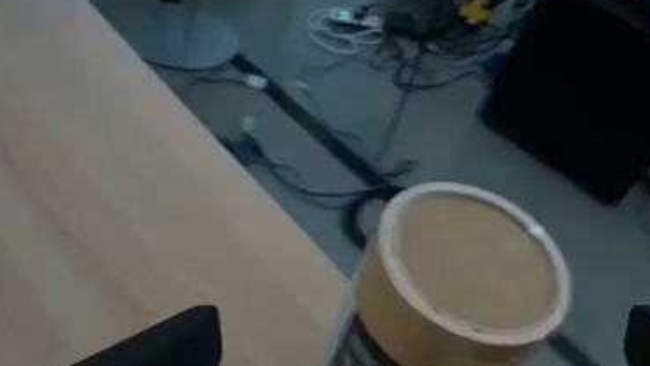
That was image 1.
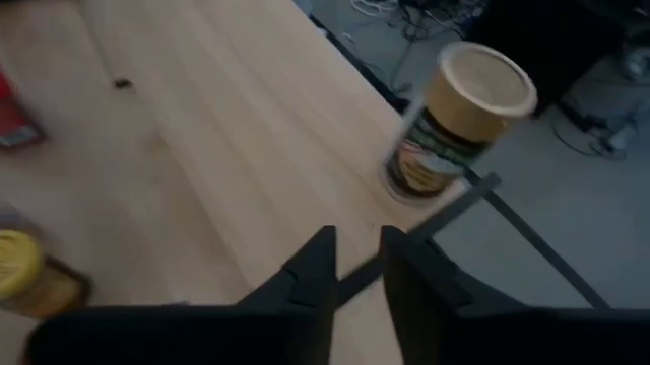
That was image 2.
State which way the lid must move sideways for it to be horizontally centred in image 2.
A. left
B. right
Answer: B. right
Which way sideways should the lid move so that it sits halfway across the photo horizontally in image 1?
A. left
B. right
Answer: A. left
